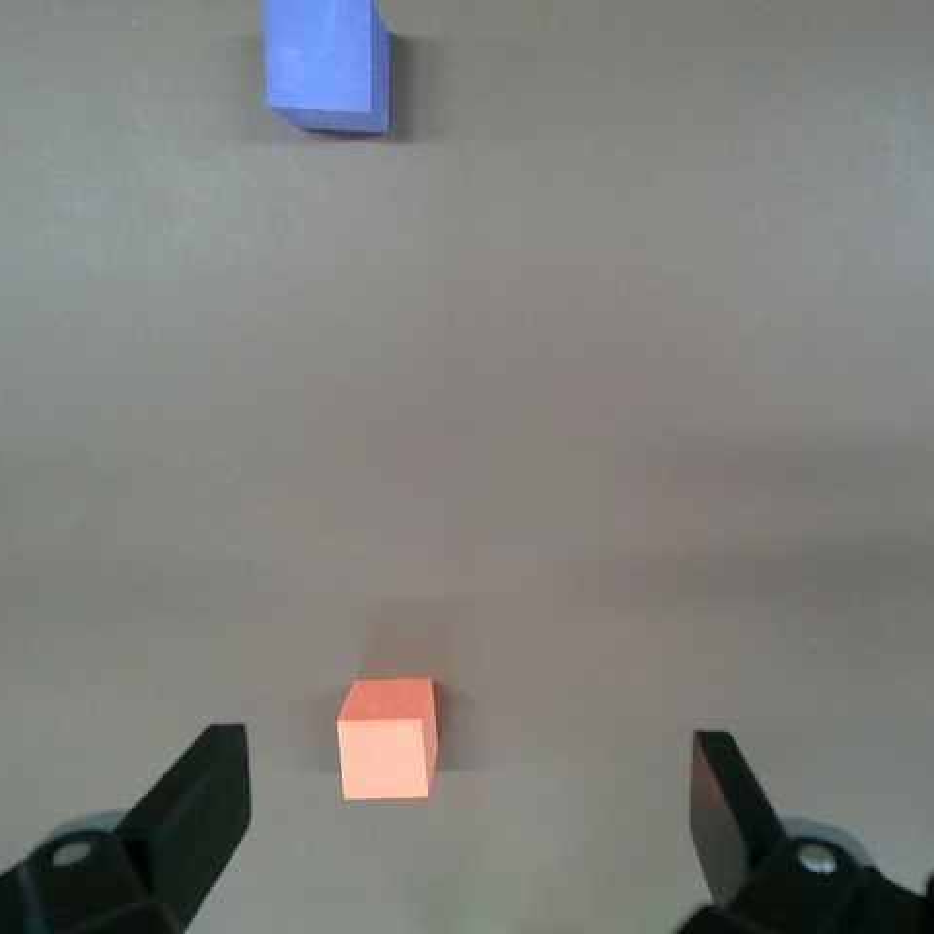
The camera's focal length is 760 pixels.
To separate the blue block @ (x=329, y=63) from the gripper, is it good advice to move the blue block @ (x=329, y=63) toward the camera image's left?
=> yes
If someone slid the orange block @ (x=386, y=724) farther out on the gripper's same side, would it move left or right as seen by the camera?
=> left
